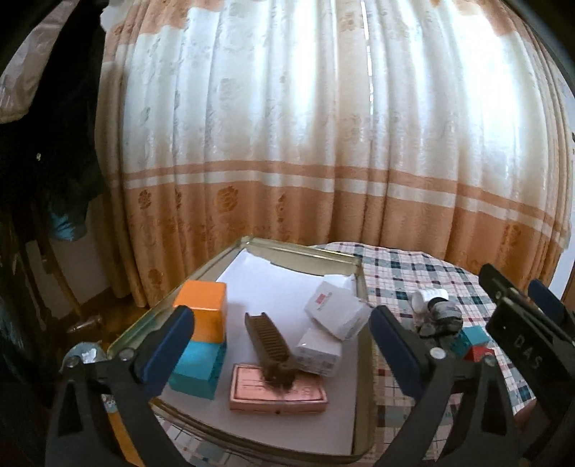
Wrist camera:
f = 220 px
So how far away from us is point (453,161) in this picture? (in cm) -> 36.1 cm.
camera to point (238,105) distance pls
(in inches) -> 21.7 in.
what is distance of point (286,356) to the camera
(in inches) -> 6.3 in.
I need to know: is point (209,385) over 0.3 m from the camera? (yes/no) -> No.
